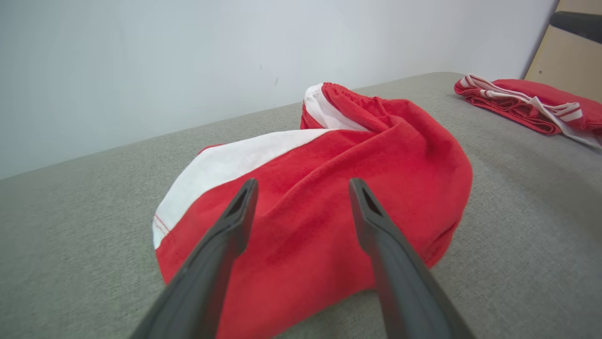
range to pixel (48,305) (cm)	13
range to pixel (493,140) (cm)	28
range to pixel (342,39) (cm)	53
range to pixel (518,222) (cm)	18
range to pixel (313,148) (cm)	17
